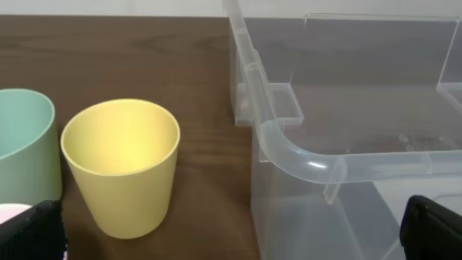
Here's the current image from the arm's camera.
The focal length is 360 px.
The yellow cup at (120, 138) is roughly 6.8 centimeters across.
